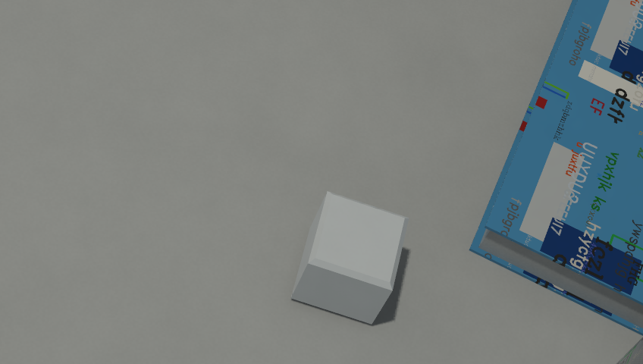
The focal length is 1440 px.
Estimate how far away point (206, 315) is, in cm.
36.6
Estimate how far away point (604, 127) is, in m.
0.410
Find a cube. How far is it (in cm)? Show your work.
Position in the image: (350, 258)
Opposite edges: (334, 312), (368, 205)
Span in pixels = √((368 − 334)² + (312 − 205)²) = 112 px
Actual span ≈ 2.9 cm
Distance = focal length × actual span ÷ span in pixels = 1440 × 2.9 ÷ 112 = 37.3 cm
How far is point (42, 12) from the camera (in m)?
0.402
